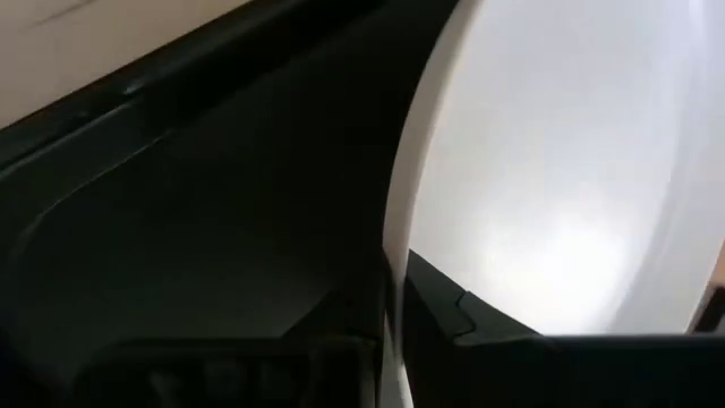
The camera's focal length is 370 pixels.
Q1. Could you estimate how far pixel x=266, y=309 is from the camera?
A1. 17.0 centimeters

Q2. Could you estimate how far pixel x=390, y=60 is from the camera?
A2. 18.5 centimeters

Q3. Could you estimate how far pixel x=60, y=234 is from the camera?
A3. 12.8 centimeters

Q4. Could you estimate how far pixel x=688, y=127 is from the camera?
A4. 17.5 centimeters

